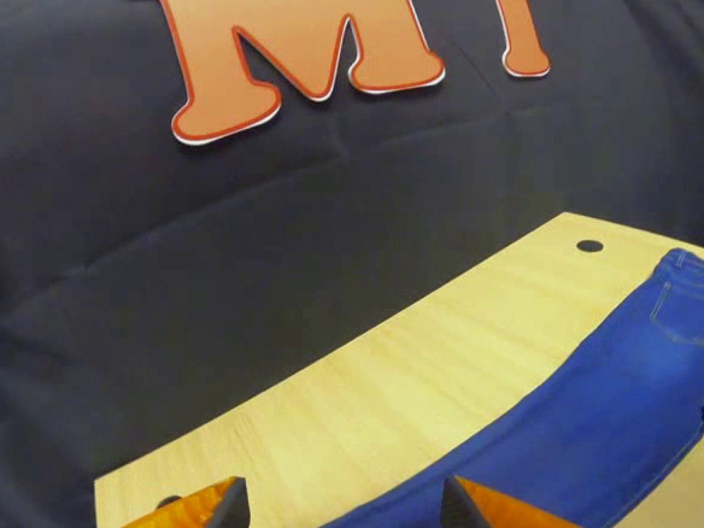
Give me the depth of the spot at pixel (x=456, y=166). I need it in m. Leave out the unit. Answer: 0.550
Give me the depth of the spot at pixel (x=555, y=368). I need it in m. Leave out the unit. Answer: 0.428
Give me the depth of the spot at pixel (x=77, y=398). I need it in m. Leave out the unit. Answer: 0.375
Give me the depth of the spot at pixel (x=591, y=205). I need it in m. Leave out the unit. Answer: 0.807
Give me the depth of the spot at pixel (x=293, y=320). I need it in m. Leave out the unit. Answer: 0.515
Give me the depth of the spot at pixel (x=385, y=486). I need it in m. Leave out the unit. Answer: 0.338
